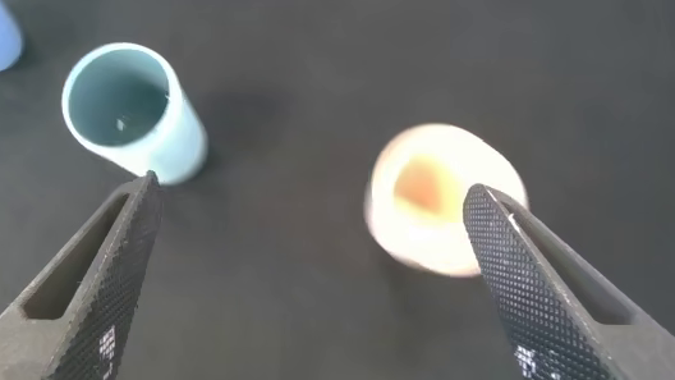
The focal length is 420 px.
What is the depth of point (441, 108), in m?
0.349
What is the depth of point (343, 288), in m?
0.330
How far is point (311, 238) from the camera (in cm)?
33.7
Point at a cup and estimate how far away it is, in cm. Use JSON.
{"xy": [131, 118], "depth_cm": 32.8}
